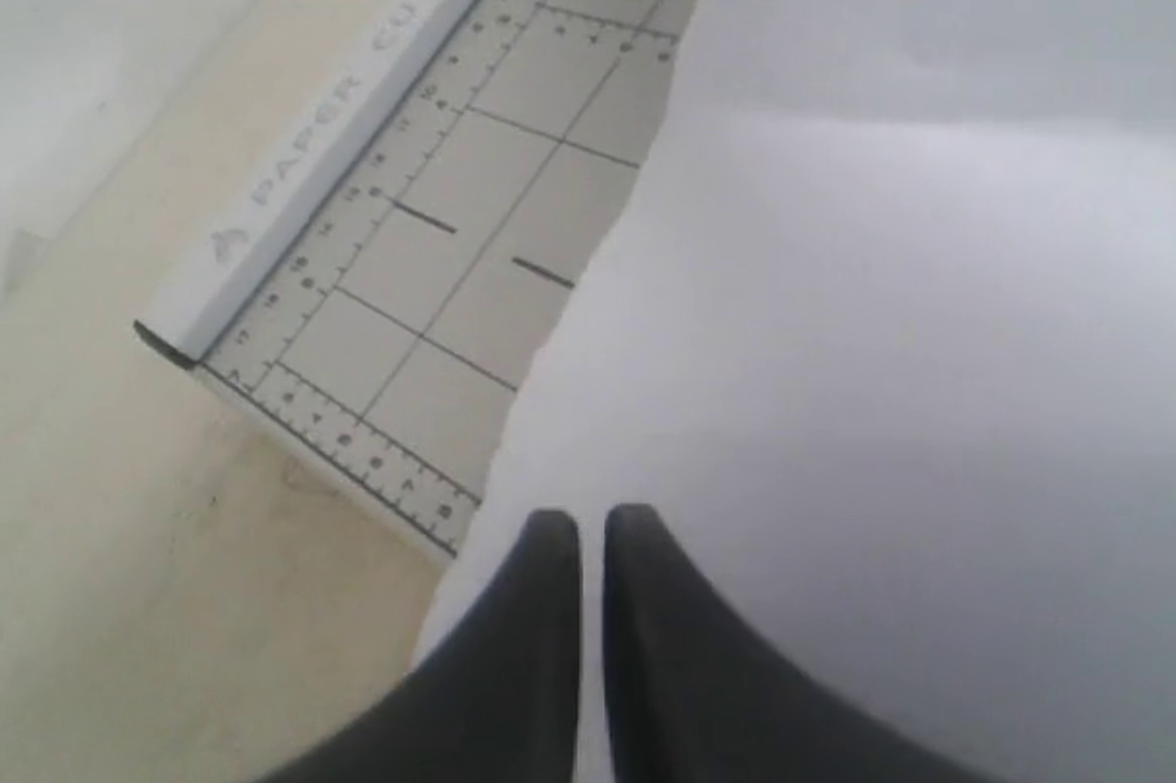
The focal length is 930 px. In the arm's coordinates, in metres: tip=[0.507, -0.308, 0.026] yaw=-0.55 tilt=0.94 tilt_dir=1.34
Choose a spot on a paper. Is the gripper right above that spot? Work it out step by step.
Paper: at (885, 331)
Going straight down, the gripper lands at: (636, 634)
Error right in the image ≈ 0.044 m
Error up in the image ≈ 0.042 m
Image right, in the arm's axes = (cos(yaw), sin(yaw)) = (cos(-0.55), sin(-0.55)) = (0.853, -0.523)
Image up, in the arm's axes = (-sin(yaw), cos(yaw)) = (0.523, 0.853)
Move = error right * image right + error up * image up = 0.044 * (0.853, -0.523) + 0.042 * (0.523, 0.853) = (0.059, 0.013) m
Goal = tip + move = (0.507, -0.308) + (0.059, 0.013) = (0.566, -0.295) m
Length of the move = sqrt(0.059^2 + 0.013^2) = 0.060 m
Lined up (within 0.02 m)? 0.060 >= 0.02, so no
